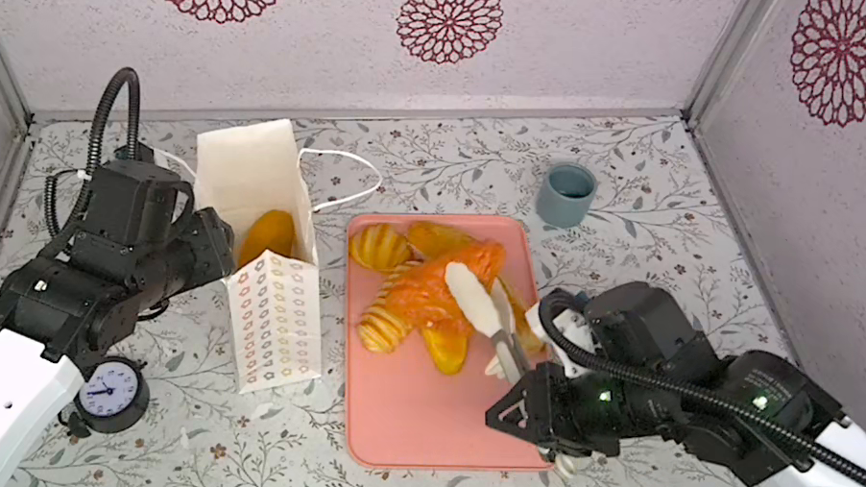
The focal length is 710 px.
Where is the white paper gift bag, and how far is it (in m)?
(274, 303), 0.801 m
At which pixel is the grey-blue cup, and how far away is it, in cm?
(565, 196), 104.9 cm
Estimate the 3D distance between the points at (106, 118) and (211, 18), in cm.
63.1
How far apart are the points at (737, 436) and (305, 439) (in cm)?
52.7
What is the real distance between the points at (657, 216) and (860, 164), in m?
0.269
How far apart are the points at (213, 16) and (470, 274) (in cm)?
61.6
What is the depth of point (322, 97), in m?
1.274
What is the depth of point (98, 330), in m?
0.491
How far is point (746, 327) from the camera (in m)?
0.985
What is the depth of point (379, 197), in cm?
113.1
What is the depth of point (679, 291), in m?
1.021
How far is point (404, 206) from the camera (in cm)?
112.2
